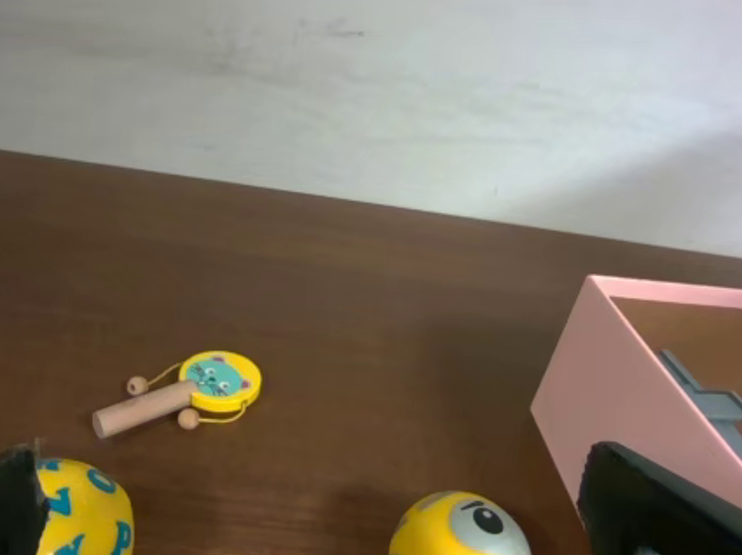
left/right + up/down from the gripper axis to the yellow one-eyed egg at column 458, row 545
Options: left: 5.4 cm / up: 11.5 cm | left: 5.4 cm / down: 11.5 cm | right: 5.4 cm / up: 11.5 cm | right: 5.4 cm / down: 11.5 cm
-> right: 5.4 cm / down: 11.5 cm
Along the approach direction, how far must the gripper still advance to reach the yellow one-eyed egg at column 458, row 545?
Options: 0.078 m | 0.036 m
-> 0.078 m
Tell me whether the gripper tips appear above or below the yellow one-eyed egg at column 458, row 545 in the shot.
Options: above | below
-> above
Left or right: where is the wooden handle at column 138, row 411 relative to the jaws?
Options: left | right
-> left
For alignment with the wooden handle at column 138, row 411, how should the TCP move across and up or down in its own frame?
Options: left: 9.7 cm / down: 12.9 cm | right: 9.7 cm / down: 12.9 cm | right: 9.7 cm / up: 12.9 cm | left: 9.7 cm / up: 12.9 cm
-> left: 9.7 cm / down: 12.9 cm
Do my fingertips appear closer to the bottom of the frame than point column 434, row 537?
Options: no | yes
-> no
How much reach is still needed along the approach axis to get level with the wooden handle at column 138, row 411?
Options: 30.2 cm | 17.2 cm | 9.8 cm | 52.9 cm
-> 17.2 cm
